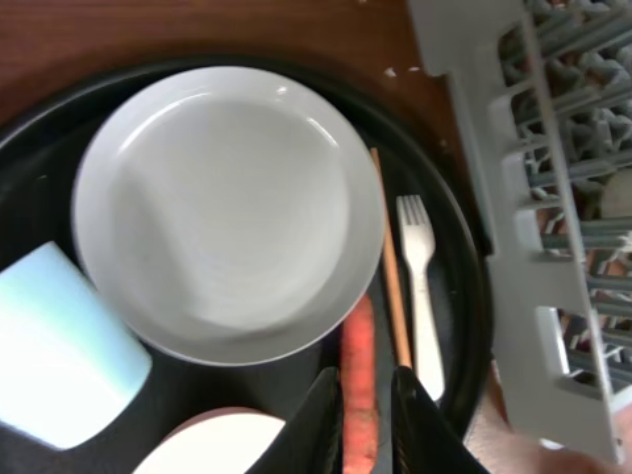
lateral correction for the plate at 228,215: left
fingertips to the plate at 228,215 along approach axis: 18.8 centimetres
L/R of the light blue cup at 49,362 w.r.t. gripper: left
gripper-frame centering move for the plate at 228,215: left by 9.3 centimetres; down by 3.8 centimetres
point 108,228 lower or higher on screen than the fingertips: higher
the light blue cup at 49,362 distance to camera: 19.1 centimetres
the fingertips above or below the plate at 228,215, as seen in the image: below
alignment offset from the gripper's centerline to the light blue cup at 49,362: left by 14.4 centimetres; down by 6.2 centimetres
